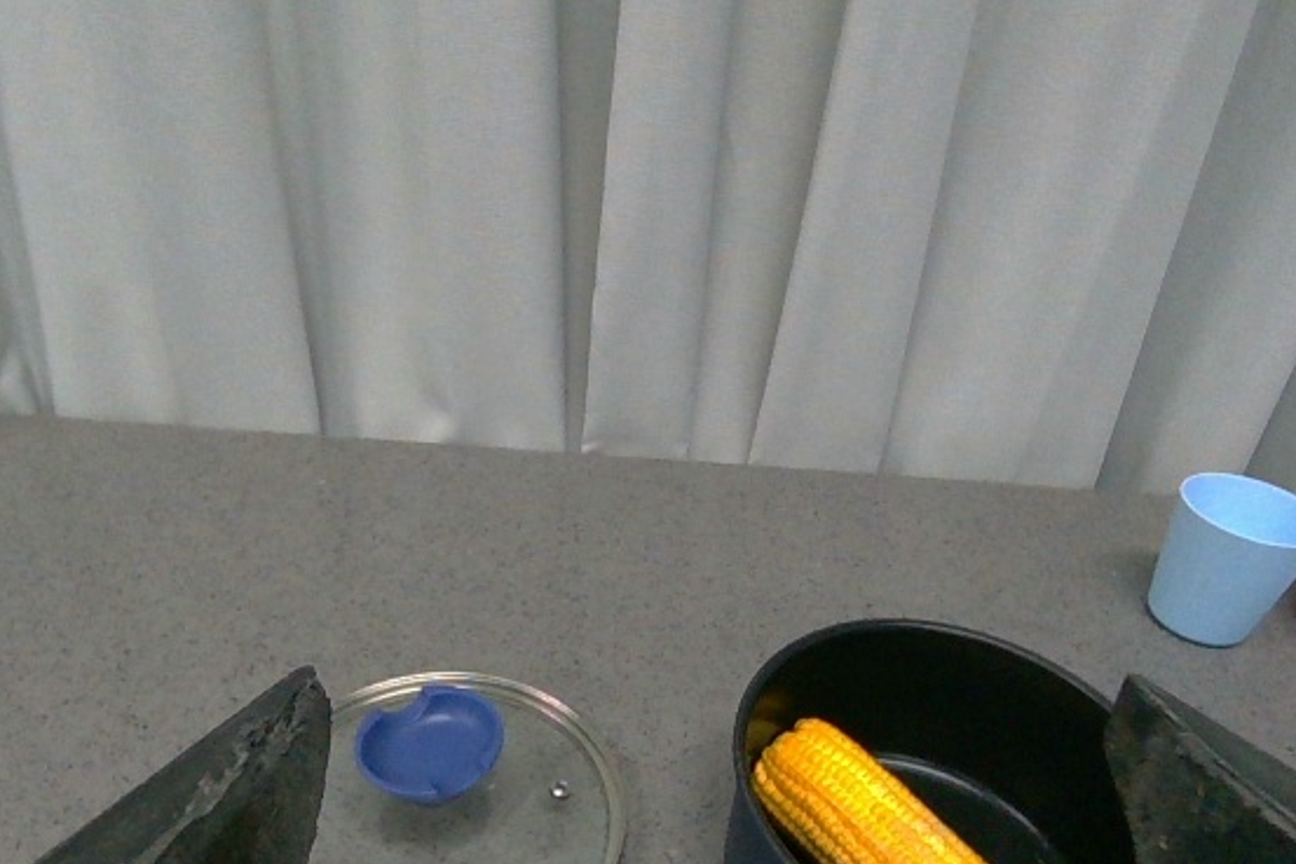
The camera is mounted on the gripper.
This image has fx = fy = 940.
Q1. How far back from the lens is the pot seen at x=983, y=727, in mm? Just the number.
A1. 427

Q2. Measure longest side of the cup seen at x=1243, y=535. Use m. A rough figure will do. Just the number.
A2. 0.10

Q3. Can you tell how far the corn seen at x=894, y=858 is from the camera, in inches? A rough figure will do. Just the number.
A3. 14

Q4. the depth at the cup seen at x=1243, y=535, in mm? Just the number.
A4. 514

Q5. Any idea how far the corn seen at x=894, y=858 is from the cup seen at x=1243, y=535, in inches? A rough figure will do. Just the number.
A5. 12

